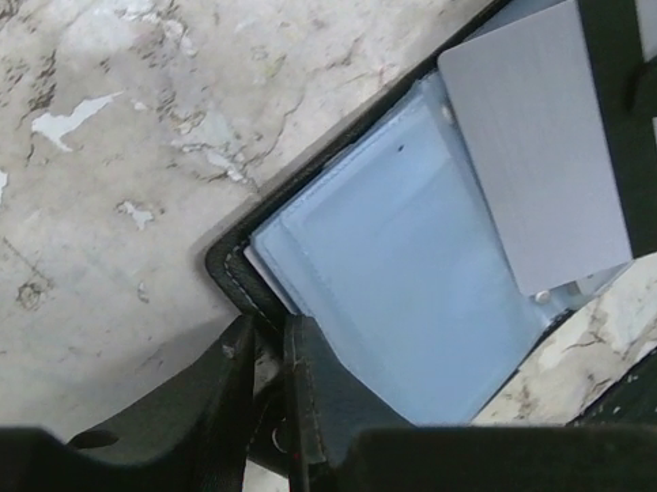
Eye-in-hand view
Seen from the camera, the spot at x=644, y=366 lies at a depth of 23.8 cm.
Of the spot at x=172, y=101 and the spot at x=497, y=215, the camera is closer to the spot at x=172, y=101.
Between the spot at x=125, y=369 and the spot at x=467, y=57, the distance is 11.9 cm.
